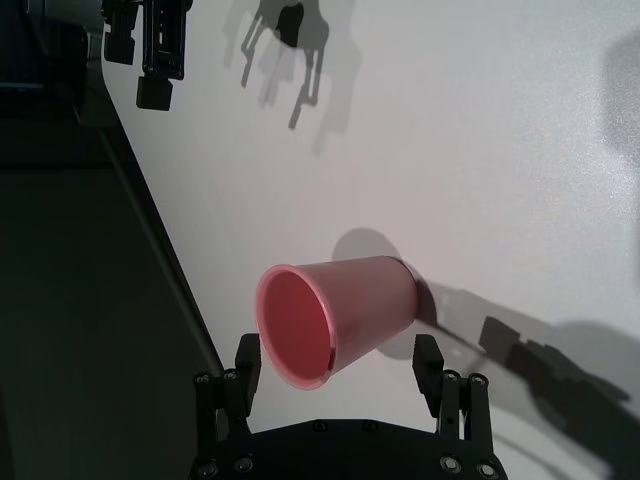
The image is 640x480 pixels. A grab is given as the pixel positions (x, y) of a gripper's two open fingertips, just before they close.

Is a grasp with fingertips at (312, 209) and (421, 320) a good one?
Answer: No

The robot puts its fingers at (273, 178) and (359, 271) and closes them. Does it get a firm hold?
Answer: No

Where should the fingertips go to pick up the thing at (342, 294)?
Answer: [[305, 241], [354, 390]]

